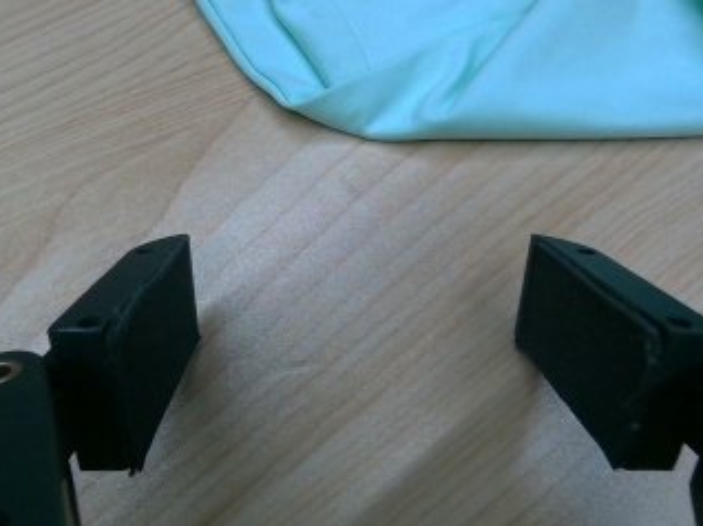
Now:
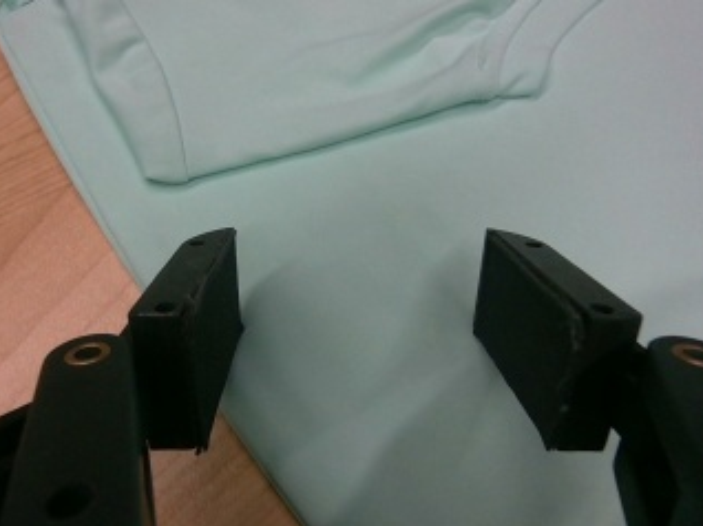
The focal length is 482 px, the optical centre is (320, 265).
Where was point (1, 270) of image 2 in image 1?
[197, 162]
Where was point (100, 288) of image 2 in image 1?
[291, 182]
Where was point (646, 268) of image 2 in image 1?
out of view
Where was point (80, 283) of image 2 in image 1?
[272, 177]
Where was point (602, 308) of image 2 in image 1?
on the gripper
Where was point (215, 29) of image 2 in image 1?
out of view
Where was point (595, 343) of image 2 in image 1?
on the gripper
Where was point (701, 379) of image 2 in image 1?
on the gripper
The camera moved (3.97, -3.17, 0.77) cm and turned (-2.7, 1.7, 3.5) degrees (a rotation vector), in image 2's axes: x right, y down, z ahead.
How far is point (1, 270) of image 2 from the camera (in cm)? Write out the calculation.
Same point in image 1: (197, 162)
Lens distortion: small
With the camera's turn undone = (197, 162) rotated by (2.7, -1.7, -3.5) degrees = (173, 145)
Shift in x = 173 - 1 = 172 px
Pixels from centre = 173 - 320 = -147 px
Depth = (focal length * move right - pixels from centre * move ahead) / shift = (482 * 3.97 - (-147) * 0.77) / 172 = (1913.54 - (-113.19)) / 172 = 2026.73 / 172 = 11.8 cm
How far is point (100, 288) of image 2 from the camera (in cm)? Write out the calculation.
Same point in image 1: (291, 182)
Lens distortion: small
With the camera's turn undone = (291, 182) rotated by (2.7, -1.7, -3.5) degrees = (271, 161)
Shift in x = 271 - 100 = 171 px
Pixels from centre = 271 - 320 = -49 px
Depth = (focal length * move right - pixels from centre * move ahead) / shift = (482 * 3.97 - (-49) * 0.77) / 171 = (1913.54 - (-37.73)) / 171 = 1951.27 / 171 = 11.4 cm
